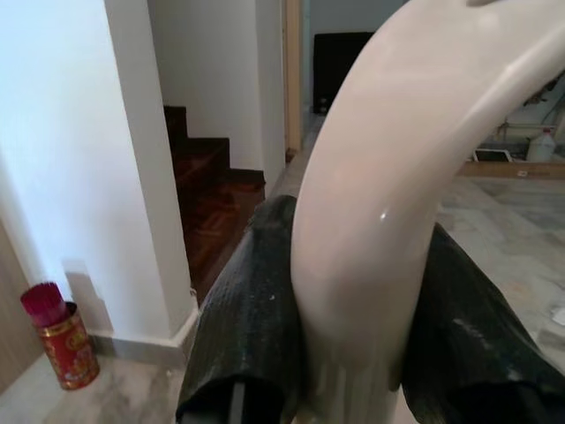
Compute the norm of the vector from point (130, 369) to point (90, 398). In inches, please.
Around 4.4 in, point to point.
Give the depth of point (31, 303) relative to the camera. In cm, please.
Point (31, 303) sits about 83.1 cm away.
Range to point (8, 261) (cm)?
Approximately 93.5 cm.
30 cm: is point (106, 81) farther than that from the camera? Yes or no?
Yes.
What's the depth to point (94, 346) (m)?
It's 1.036 m away.
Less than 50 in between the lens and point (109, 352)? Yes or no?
Yes.
